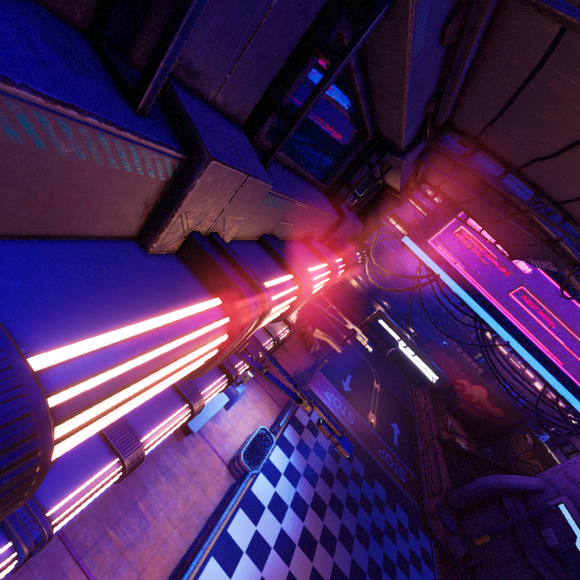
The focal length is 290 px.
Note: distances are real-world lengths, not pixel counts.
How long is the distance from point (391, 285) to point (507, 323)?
23727 mm

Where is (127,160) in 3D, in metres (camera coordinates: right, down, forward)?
(-0.79, -0.63, 1.41)

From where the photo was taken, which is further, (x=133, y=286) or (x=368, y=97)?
(x=368, y=97)

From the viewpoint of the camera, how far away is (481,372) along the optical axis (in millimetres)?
36688

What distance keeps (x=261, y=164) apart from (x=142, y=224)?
1.10 metres

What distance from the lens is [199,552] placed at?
7973mm

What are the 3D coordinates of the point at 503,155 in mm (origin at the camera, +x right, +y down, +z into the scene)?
(3553, -2241, 4828)

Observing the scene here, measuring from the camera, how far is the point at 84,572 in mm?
7168

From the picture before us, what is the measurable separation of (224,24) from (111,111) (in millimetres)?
956

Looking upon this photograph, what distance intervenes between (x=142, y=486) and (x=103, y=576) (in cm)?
216

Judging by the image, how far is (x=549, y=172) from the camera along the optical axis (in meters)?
4.27

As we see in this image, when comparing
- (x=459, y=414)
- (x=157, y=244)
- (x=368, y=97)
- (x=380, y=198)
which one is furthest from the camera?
(x=459, y=414)

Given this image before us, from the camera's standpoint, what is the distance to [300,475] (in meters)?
14.1

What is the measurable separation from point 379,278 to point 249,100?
3775 cm

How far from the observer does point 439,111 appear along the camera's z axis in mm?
4449

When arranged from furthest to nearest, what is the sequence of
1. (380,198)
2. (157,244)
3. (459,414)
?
(459,414) → (380,198) → (157,244)

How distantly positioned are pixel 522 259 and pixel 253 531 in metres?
13.1

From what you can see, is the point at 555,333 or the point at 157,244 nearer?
the point at 157,244

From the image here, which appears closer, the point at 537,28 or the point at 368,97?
the point at 537,28

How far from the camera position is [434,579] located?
15.3 metres

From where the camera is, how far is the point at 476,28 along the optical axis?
8.66ft

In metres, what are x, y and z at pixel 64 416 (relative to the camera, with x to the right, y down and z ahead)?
(-0.82, 0.46, 1.06)

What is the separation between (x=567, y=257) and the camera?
6.06 m
